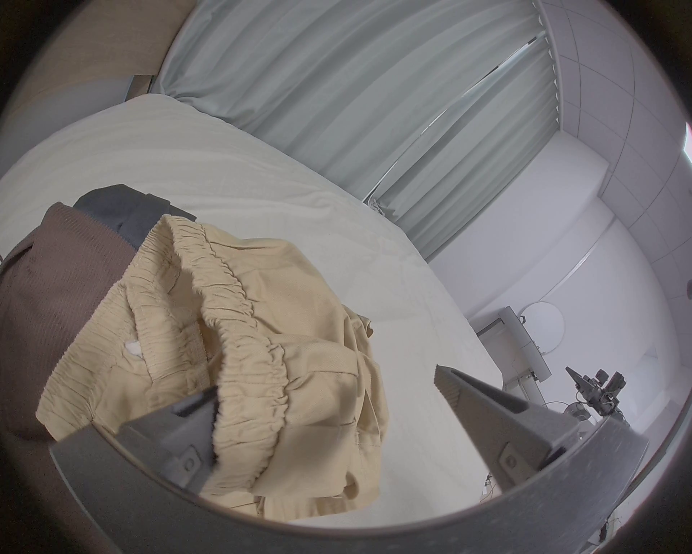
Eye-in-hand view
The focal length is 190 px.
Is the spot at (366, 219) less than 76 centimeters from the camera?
no
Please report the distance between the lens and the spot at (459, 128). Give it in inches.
about 38.3 inches
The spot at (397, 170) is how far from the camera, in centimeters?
about 119.6 centimeters
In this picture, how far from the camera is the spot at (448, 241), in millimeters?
about 2070 millimeters
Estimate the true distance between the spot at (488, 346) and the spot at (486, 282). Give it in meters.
about 0.934 meters
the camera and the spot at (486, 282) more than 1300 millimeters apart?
yes
